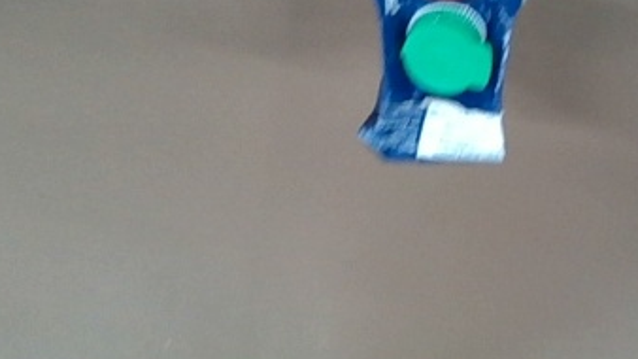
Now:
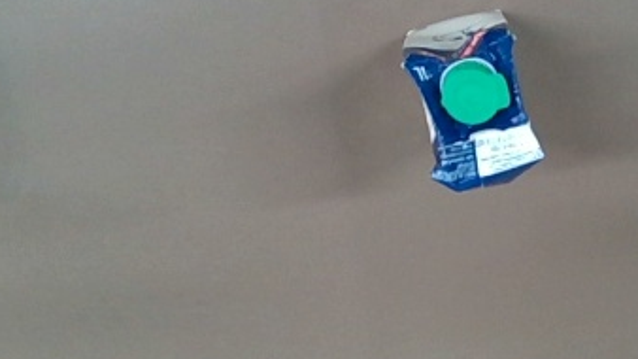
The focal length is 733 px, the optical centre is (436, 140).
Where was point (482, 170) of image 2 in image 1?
[422, 148]
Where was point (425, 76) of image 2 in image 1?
[393, 7]
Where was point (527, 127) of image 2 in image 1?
[497, 117]
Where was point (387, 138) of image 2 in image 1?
[347, 13]
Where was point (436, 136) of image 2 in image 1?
[383, 87]
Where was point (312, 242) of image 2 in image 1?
[226, 95]
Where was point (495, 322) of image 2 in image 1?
[399, 243]
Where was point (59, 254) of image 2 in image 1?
out of view
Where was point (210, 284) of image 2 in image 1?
[100, 99]
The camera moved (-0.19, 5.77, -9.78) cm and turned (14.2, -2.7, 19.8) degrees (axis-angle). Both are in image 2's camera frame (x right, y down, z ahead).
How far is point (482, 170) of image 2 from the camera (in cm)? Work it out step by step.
In image 1: (422, 148)
Lens distortion: small
With the camera's turn undone = (422, 148) rotated by (-14.2, 2.7, -19.8) degrees = (492, 329)
Parallax in y = 329 - 170 = 159 px
Pixels from centre = 329 - 140 = 189 px
Depth = (focal length · move down - pixels from centre · move ahead) / parallax = (733 · 5.77 - 189 · (-9.78)) / 159 = (4229.41 - (-1848.42)) / 159 = 6077.83 / 159 = 38.2 cm
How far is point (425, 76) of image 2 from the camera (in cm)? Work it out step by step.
In image 1: (393, 7)
Lens distortion: small
With the camera's turn undone = (393, 7) rotated by (-14.2, 2.7, -19.8) degrees = (416, 203)
Parallax in y = 203 - 76 = 127 px
Pixels from centre = 203 - 140 = 63 px
Depth = (focal length · move down - pixels from centre · move ahead) / parallax = (733 · 5.77 - 63 · (-9.78)) / 127 = (4229.41 - (-616.14)) / 127 = 4845.55 / 127 = 38.2 cm
